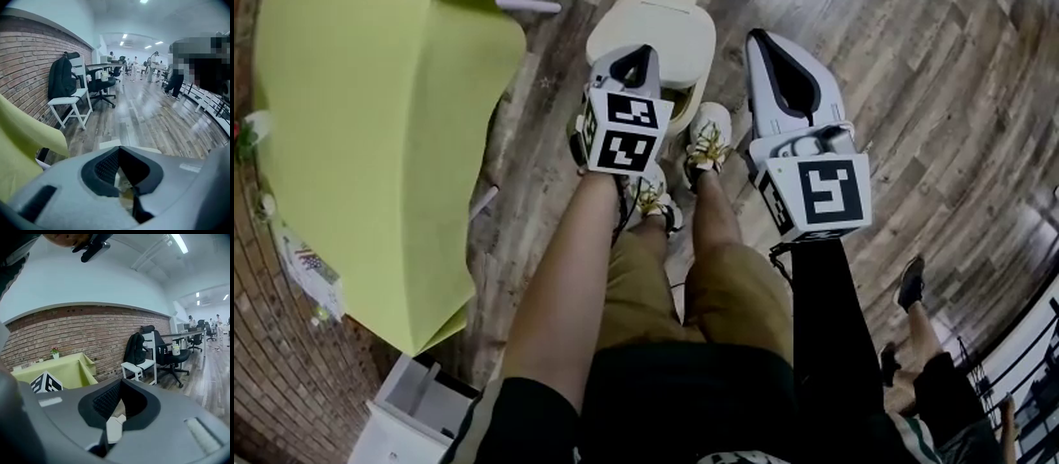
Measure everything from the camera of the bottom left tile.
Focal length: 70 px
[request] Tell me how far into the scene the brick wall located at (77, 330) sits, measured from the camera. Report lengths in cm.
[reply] The brick wall located at (77, 330) sits about 88.3 cm away.
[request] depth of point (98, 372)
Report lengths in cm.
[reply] It's roughly 101.2 cm from the lens.
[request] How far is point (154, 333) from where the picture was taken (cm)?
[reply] It's about 123.0 cm away.
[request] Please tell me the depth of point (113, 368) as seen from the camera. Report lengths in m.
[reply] The camera is 1.119 m from point (113, 368).
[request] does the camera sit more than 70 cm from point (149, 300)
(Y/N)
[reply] Y
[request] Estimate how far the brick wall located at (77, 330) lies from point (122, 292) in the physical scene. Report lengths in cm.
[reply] roughly 103.6 cm
